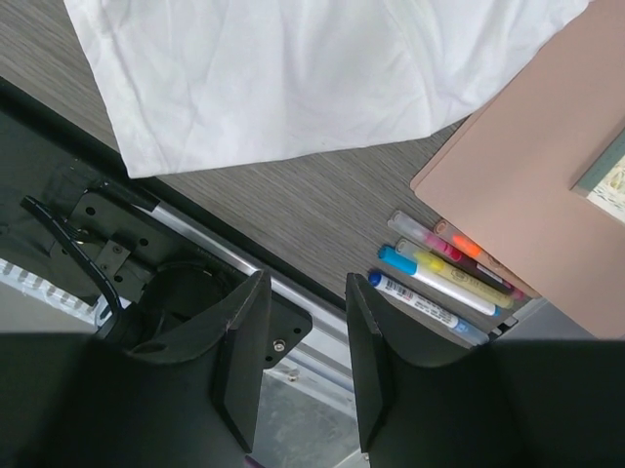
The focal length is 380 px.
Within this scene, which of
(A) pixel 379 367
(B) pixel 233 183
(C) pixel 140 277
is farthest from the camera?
(C) pixel 140 277

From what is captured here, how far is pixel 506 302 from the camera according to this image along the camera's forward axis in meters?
0.320

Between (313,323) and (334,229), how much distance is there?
0.307 ft

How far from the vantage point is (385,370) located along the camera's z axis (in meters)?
0.069

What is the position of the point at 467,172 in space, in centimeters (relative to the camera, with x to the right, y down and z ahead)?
(10.8, -4.3, 26.9)

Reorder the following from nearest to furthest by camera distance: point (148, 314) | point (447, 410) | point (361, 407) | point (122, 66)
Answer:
point (447, 410), point (361, 407), point (148, 314), point (122, 66)

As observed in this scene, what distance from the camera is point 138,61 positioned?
0.223m

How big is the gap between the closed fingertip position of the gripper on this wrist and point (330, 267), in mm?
156

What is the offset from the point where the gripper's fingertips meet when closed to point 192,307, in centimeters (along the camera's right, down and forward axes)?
(-7.3, 2.9, 9.0)

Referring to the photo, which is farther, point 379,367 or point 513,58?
point 513,58

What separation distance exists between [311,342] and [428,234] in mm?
143

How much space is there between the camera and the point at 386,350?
0.242ft

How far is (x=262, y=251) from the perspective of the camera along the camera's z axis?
0.973ft

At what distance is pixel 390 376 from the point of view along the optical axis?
2.56 inches

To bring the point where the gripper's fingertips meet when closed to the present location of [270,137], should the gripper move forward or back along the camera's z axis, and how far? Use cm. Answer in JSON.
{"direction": "forward", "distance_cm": 10.0}

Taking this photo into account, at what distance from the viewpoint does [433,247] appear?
0.951 ft

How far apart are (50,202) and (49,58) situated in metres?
0.095

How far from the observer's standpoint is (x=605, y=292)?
306 mm

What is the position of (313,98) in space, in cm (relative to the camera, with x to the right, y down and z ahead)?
(0.0, -8.4, 23.8)

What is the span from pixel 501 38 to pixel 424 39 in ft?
0.151

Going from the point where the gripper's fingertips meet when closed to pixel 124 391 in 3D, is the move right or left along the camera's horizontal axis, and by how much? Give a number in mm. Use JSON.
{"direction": "left", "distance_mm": 18}

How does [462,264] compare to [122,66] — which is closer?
[122,66]

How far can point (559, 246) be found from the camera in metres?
0.291

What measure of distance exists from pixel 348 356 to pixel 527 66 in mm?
267

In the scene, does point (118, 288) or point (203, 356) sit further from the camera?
point (118, 288)

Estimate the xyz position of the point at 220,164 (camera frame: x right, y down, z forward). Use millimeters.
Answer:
(-63, -47, 257)

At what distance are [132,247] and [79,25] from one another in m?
0.145
